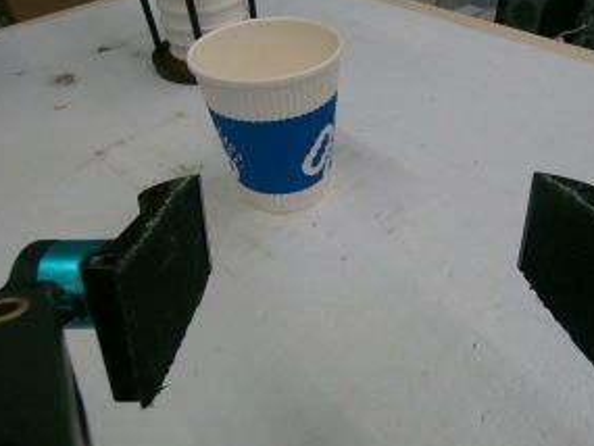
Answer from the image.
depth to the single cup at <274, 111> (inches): 8.6
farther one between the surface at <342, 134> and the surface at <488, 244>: surface at <342, 134>
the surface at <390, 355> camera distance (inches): 7.9
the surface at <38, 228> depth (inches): 11.3
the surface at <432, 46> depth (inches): 16.7
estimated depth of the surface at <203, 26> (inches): 15.3
